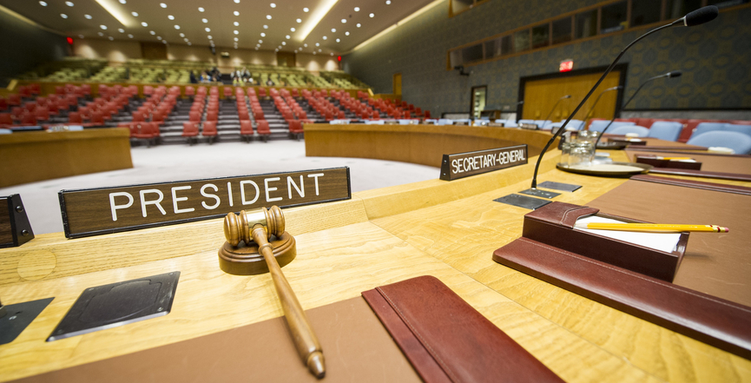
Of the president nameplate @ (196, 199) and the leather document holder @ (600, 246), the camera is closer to the leather document holder.
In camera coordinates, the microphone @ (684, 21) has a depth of 53 centimeters.
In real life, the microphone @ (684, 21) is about 36 centimeters long.
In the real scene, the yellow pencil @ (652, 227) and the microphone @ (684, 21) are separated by 36 centimeters, point to point.
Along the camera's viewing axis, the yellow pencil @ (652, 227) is 38 centimeters out.
